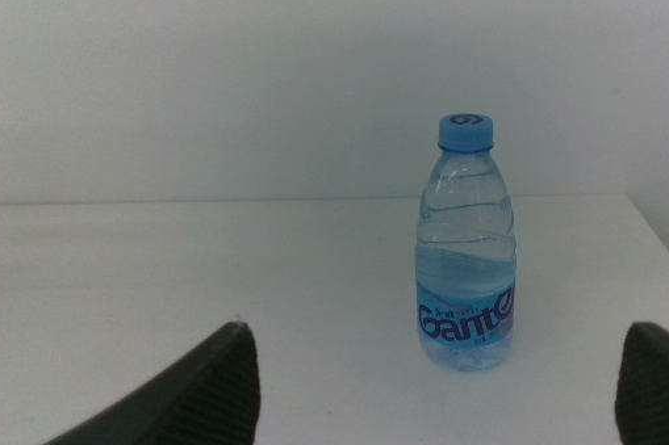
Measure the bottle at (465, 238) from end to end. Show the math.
True size ≈ 16.3 cm
Opposite edges: (465, 114), (465, 369)
Size in the image = 369 − 114 = 255 px
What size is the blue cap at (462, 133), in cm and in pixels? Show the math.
True size ≈ 3.0 cm
Opposite edges: (439, 133), (492, 133)
Size in the image = 492 − 439 = 53 px
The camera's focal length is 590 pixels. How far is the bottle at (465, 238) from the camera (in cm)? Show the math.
Distance = focal length × true size ÷ size in the image = 590 × 16.3 ÷ 255 = 37.7 cm
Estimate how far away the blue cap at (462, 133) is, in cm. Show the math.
Distance = focal length × true size ÷ size in the image = 590 × 3.0 ÷ 53 = 33.4 cm
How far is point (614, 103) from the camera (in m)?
0.607
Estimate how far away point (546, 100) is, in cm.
60.9
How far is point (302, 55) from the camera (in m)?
0.594
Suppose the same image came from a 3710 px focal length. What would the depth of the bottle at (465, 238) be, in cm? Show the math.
Distance = focal length × true size ÷ size in the image = 3710 × 16.3 ÷ 255 = 237.1 cm
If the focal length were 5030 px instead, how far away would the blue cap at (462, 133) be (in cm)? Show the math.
Distance = focal length × true size ÷ size in the image = 5030 × 3.0 ÷ 53 = 284.7 cm
